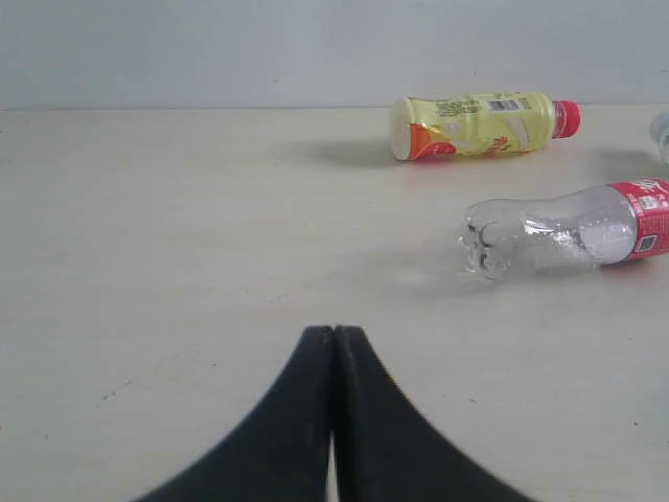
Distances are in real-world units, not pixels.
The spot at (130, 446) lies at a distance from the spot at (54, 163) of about three hundred sixty-seven millimetres.
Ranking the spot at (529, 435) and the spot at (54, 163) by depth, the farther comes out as the spot at (54, 163).
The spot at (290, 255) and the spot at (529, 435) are two hundred fifteen millimetres apart.
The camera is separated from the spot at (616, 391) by three hundred thirteen millimetres.
